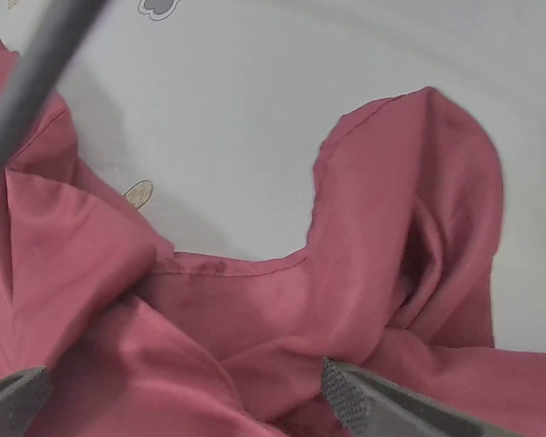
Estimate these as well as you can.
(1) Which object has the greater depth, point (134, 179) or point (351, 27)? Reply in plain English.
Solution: Point (134, 179).
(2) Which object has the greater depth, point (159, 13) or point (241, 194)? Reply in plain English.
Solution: Point (159, 13).
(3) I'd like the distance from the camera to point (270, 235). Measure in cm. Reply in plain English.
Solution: I'd estimate 15.9cm.
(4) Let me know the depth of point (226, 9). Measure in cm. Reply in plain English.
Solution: The depth is 18.0cm.
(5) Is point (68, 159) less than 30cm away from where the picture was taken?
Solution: yes
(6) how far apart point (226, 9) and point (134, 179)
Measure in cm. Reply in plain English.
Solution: It's about 13.0cm.
